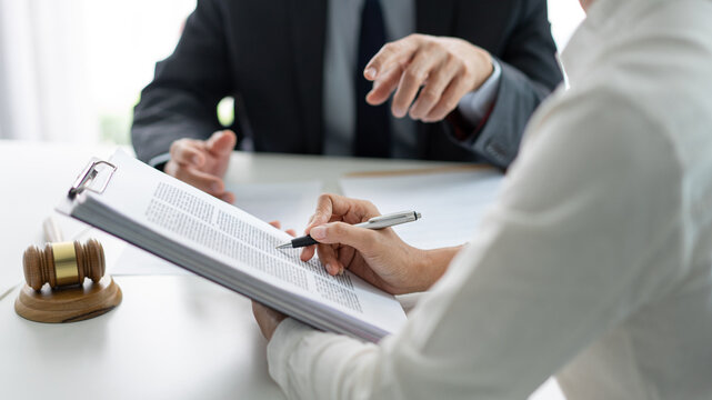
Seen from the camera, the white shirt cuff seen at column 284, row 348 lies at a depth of 75.7 centimetres.
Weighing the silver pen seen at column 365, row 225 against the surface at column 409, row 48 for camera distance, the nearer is the silver pen seen at column 365, row 225.
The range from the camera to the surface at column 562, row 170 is 59.0 centimetres.
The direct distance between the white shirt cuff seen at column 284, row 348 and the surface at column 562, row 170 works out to 30.1 centimetres.
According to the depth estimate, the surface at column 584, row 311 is 60.8 centimetres from the camera.
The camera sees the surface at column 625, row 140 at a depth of 58.1 centimetres.
